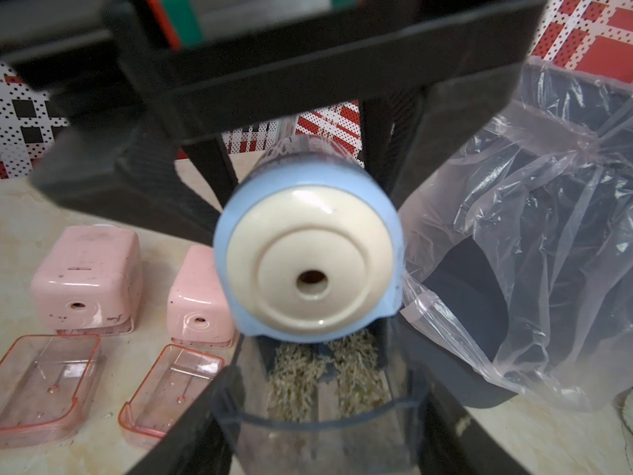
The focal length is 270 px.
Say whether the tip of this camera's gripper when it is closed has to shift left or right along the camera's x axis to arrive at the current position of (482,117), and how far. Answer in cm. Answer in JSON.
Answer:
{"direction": "right", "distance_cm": 3.6}

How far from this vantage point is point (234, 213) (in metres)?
0.068

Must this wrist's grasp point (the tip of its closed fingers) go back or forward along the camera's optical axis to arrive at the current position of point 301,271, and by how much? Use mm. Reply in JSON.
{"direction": "back", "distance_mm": 25}

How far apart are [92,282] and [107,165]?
0.637 feet

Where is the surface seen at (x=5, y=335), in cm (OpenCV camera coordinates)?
(-25.7, 7.6, 22.5)

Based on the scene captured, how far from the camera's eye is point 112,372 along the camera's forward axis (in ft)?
0.745

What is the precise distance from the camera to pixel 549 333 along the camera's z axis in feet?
0.639

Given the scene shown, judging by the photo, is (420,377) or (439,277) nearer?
(420,377)

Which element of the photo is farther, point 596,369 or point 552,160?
point 596,369

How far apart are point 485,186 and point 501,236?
0.036m

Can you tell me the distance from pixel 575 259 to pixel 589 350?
6.8 centimetres

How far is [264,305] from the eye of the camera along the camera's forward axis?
75 millimetres

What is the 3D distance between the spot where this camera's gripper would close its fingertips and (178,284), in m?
0.167

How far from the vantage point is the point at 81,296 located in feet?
0.645

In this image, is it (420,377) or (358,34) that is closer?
(358,34)

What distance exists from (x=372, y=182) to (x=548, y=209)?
0.563 feet

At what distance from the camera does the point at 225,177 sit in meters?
0.113

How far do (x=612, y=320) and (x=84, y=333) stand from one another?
389 mm

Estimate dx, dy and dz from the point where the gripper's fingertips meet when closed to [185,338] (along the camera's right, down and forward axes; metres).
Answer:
(-0.113, 0.031, 0.133)

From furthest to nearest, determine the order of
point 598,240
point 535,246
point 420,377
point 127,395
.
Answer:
point 127,395, point 535,246, point 598,240, point 420,377

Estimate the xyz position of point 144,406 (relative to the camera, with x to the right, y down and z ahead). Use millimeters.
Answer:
(-138, 126, 217)

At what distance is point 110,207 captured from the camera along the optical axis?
0.062 metres

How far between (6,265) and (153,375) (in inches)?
7.40

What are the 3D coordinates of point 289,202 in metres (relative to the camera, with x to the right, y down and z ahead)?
(-0.006, -0.008, 0.063)

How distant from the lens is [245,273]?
71mm

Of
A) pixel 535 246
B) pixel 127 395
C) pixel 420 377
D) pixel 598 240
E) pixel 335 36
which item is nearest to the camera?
pixel 335 36

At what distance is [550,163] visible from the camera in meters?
0.171
